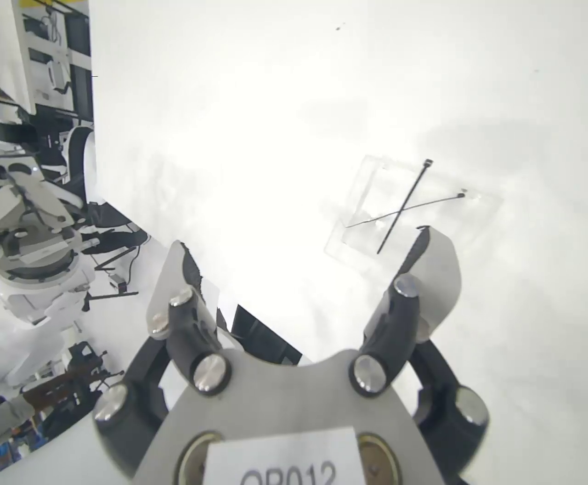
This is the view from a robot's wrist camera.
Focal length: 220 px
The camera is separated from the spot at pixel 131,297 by 2329 millimeters.
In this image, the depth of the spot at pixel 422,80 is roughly 170 millimeters.
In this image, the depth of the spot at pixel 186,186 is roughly 346 millimeters.
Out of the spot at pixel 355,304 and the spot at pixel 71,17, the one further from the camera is the spot at pixel 71,17.
